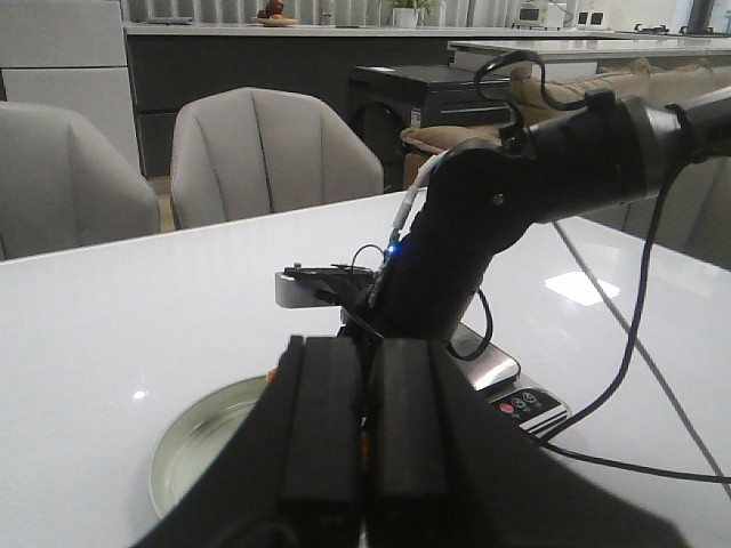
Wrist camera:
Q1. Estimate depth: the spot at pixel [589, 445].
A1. About 49.1 cm.

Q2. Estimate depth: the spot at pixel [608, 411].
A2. About 53.3 cm.

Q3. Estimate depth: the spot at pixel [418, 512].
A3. About 7.9 cm.

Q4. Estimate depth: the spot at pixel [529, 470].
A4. About 7.4 cm.

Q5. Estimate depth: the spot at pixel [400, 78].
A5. About 220.1 cm.

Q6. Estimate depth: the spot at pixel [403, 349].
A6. About 11.4 cm.

